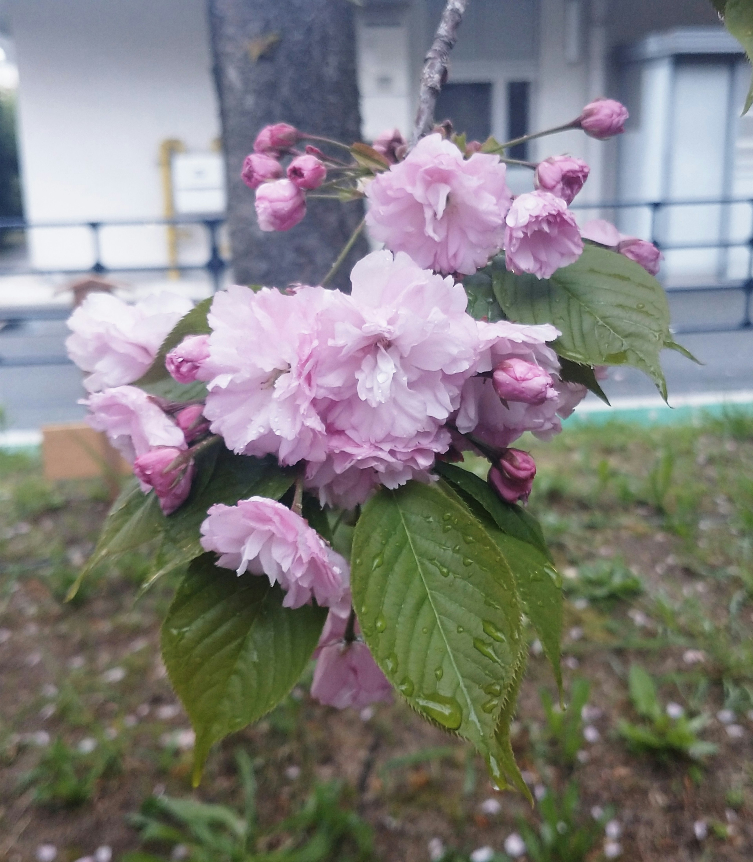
The real-world length of the cluster of blossoms comes to approximately 18.6 cm.
Measured from the camera, the double-petaled blossom @ (276, 550) is 36.0 cm away.
The span of the double-petaled blossom @ (276, 550) along its longest direction is 4.8 cm.
The actual length of the pale pink flower @ (268, 370) is close to 4.9 cm.
The real-world width of the green leaf @ (437, 608) is close to 4.7 cm.
Relative to the camera, the green leaf @ (437, 608) sits at a depth of 35.7 cm.
